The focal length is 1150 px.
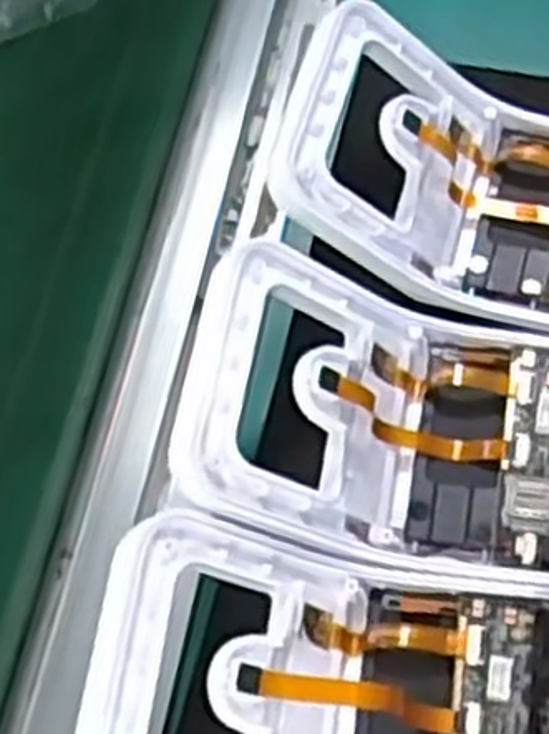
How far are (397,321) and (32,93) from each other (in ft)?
0.602

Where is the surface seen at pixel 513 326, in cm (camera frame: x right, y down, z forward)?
(7.4, -1.3, 35.2)

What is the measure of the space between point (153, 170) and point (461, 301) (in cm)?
13.7

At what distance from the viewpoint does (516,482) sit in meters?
0.328

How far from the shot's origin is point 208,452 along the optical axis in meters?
0.298

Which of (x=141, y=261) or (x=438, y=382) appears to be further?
(x=141, y=261)

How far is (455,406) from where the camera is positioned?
34.5cm

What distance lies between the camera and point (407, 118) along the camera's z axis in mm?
342

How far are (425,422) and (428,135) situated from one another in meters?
0.087

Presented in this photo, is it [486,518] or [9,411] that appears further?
[9,411]

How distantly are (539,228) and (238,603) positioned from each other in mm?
153

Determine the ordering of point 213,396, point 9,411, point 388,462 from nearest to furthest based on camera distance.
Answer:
point 213,396, point 388,462, point 9,411

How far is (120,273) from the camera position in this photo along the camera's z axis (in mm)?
413

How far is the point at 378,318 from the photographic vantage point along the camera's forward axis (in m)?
0.346

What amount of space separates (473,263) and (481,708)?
13.8 centimetres

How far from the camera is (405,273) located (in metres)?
0.353

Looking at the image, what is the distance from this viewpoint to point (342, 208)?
0.339 meters

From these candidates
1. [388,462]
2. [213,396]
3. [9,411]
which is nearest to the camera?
[213,396]

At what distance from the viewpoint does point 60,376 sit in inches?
15.74

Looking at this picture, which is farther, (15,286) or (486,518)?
(15,286)

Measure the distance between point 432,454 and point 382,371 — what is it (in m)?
0.029

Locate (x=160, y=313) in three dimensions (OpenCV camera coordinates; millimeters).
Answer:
(-38, -19, 402)

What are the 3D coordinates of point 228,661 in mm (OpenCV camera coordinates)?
(-10, 69, 279)
